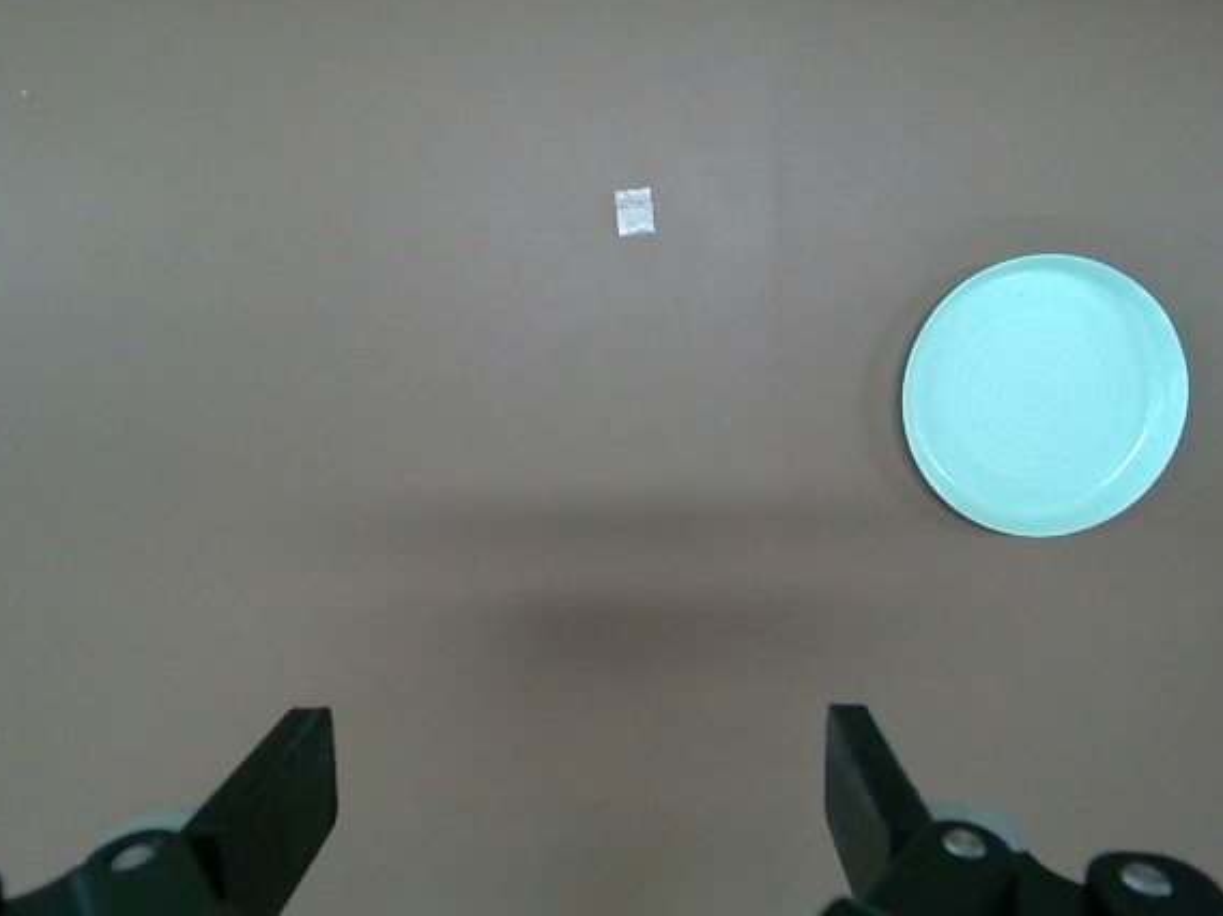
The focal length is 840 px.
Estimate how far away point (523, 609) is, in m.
0.576
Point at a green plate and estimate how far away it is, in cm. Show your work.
Pixel: (1045, 377)
Edges: (903, 395), (1187, 395)
Size in the image = 1187 − 903 = 284 px
Real size ≈ 18.4 cm
Depth = focal length × real size ÷ size in the image = 840 × 18.4 ÷ 284 = 54.4 cm
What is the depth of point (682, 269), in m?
0.550
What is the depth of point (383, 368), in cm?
56.4
